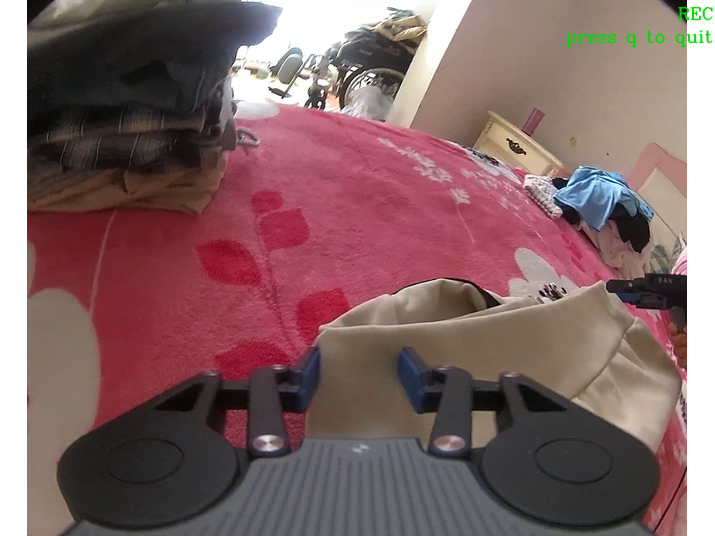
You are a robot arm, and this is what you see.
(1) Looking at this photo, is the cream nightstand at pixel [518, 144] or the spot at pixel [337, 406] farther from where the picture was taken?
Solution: The cream nightstand at pixel [518, 144].
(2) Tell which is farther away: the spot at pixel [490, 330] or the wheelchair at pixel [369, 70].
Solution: The wheelchair at pixel [369, 70].
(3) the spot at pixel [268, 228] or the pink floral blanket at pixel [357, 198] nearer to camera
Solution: The spot at pixel [268, 228].
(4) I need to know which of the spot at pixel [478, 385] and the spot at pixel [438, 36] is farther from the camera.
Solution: The spot at pixel [438, 36].
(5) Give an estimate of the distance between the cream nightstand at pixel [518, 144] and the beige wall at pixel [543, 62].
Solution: Roughly 69.3 centimetres.
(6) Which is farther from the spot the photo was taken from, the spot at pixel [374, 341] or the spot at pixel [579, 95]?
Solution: The spot at pixel [579, 95].
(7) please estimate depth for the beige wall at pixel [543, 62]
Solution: Roughly 125.3 centimetres.
